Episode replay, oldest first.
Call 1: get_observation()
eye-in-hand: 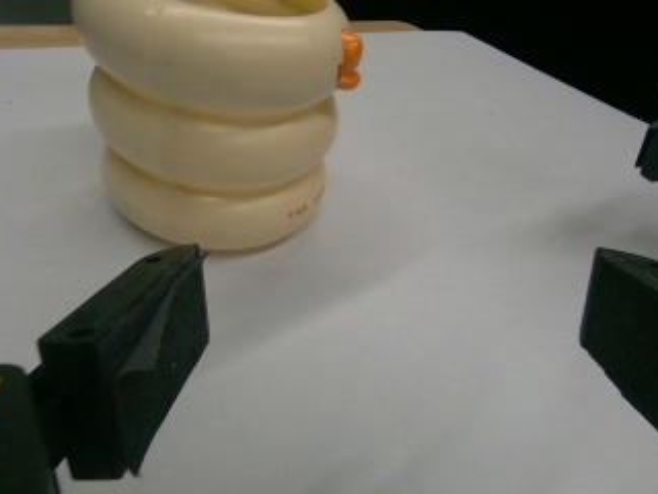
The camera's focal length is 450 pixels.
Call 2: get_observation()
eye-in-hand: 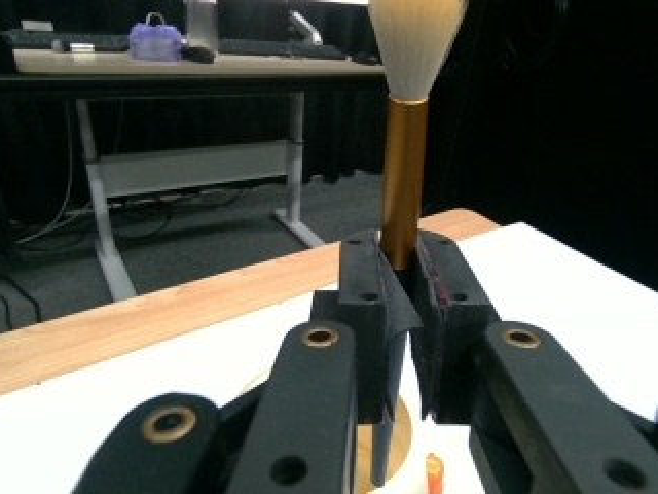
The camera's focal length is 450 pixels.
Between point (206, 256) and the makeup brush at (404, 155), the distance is 67.7 in.
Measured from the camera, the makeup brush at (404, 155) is 3.7 in away.
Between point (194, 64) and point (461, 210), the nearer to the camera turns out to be point (461, 210).
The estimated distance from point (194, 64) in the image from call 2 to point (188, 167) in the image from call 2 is 22.8 in.
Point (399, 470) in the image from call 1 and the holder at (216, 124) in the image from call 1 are 5.2 in apart.
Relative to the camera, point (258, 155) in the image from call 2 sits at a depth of 69.9 in.
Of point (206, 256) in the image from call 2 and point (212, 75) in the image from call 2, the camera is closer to point (212, 75) in the image from call 2.
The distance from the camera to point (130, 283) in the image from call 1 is 3.0 in.
